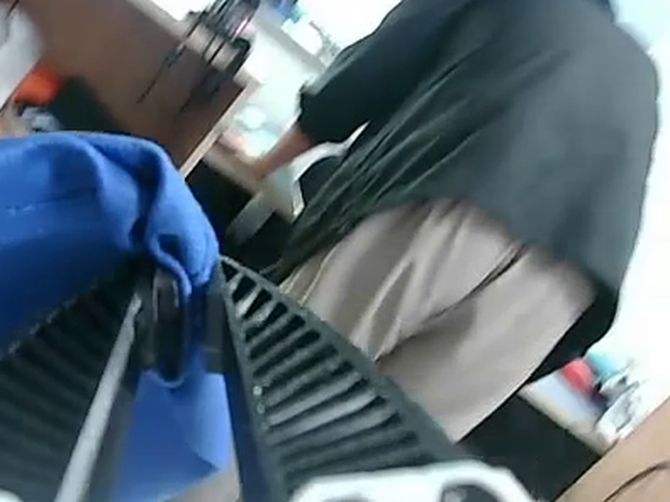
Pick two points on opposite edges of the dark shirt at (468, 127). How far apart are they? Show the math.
Physical size ≈ 57.7 cm
Opposite edges: (321, 77), (644, 187)
Size in pixels = sqrt((644 - 321)^2 + (187 - 77)^2) = 341 px
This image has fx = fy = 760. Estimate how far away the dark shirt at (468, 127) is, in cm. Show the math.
Distance from the camera = focal length * physical size / size in pixels = 760 * 57.7 / 341 = 128.6 cm
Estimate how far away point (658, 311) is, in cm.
237.5
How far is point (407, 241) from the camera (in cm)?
117.7
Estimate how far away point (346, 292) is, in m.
1.222
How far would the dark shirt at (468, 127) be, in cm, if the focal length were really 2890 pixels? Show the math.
Distance from the camera = focal length * physical size / size in pixels = 2890 * 57.7 / 341 = 489.0 cm
